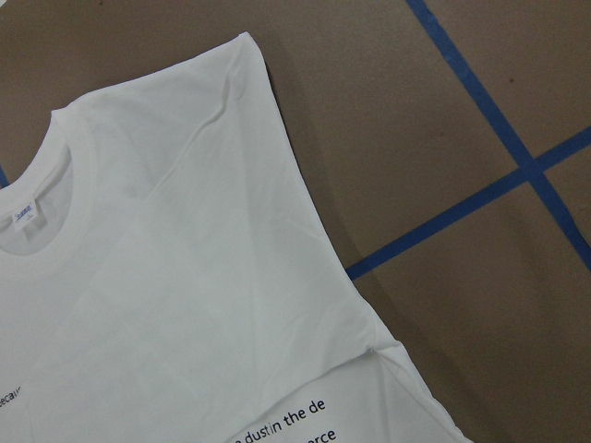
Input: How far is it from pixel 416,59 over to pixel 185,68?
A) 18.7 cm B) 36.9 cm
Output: A) 18.7 cm
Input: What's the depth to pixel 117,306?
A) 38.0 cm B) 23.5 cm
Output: A) 38.0 cm
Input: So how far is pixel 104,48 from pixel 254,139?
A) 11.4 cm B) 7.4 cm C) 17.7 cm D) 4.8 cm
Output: C) 17.7 cm
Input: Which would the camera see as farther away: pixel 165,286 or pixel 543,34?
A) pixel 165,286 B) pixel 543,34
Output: A) pixel 165,286
